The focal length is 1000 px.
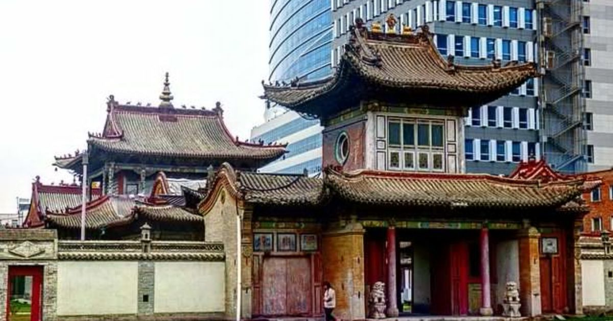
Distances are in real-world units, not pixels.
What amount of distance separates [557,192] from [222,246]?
12.4m

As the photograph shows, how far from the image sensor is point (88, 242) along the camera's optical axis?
1335 inches

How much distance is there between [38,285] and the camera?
3341cm

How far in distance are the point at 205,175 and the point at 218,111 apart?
5.73 m

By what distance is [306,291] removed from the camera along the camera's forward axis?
35.9m

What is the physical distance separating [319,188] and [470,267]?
6753 mm

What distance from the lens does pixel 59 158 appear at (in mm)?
61625

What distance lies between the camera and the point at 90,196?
58.3 meters

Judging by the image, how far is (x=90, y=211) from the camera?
4775cm

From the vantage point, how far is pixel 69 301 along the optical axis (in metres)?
33.5

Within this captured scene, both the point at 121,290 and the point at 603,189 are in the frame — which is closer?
the point at 121,290

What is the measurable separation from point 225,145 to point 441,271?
22.2m

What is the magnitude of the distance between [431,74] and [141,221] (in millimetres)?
14509

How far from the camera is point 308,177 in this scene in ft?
123

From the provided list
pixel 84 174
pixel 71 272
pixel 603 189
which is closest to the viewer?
pixel 71 272

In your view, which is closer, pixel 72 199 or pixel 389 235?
pixel 389 235

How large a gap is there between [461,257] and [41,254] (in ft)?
50.0

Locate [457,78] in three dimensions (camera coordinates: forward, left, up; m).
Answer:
(37.62, -5.70, 3.10)

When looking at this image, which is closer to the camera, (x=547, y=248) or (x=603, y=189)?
(x=547, y=248)

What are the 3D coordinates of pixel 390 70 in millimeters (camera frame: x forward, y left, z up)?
(36719, -3097, 3323)

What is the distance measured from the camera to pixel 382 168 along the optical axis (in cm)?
3628

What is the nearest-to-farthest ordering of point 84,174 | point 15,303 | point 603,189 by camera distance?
point 84,174
point 15,303
point 603,189

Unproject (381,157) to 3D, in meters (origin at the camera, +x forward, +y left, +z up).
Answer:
(36.25, -2.72, 0.10)
